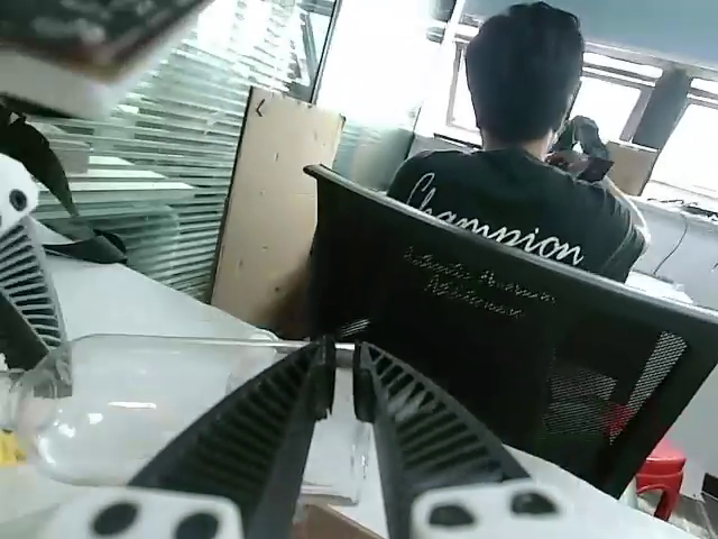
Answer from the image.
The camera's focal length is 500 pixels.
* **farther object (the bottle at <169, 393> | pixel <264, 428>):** the bottle at <169, 393>
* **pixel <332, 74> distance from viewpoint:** 5 feet
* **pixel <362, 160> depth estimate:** 6 feet
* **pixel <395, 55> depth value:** 6 feet
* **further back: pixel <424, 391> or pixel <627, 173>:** pixel <627, 173>
